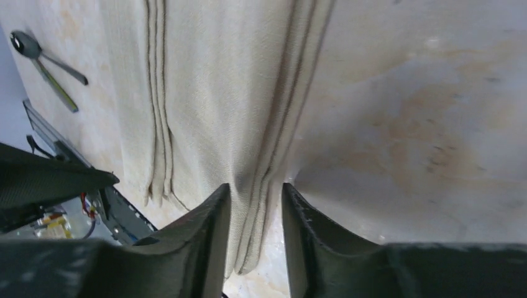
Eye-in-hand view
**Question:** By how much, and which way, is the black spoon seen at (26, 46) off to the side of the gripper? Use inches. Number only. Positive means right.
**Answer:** -13.1

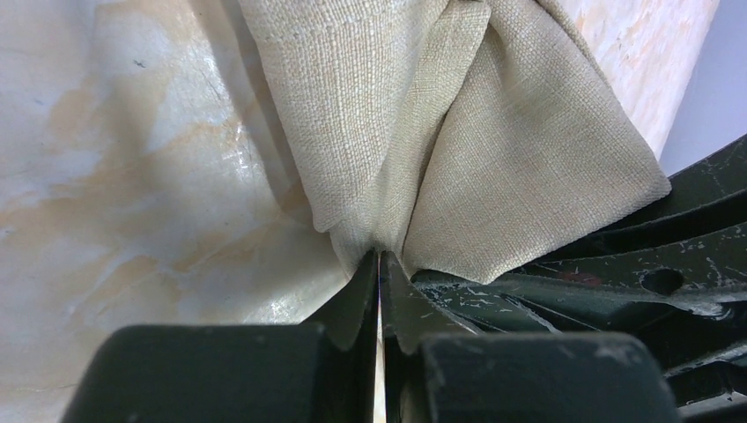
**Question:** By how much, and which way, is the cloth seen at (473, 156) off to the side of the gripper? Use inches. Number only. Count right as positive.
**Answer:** 1.3

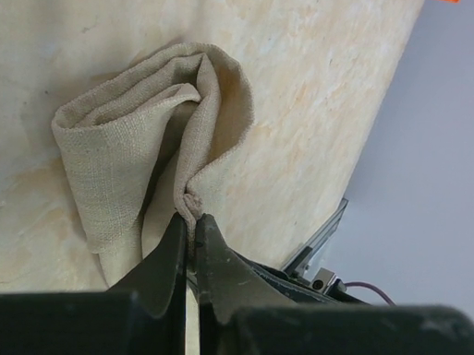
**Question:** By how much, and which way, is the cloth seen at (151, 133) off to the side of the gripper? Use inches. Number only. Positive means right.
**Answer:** -0.6

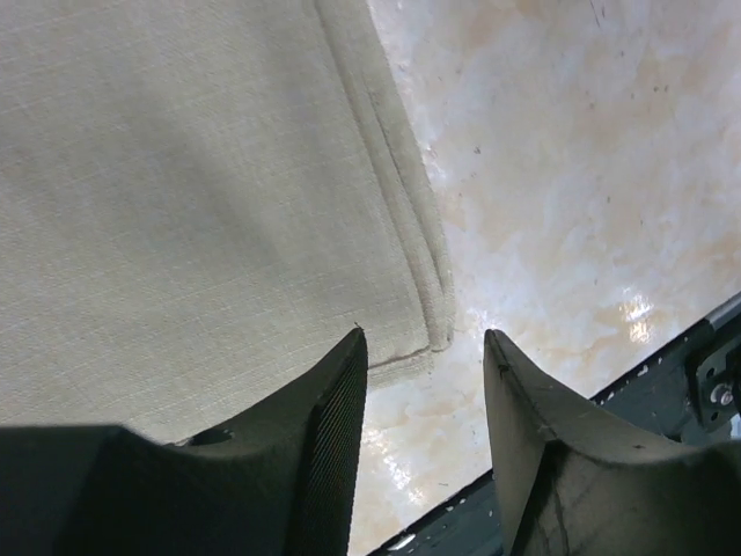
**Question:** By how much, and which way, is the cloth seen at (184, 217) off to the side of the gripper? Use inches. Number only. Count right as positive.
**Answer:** -2.9

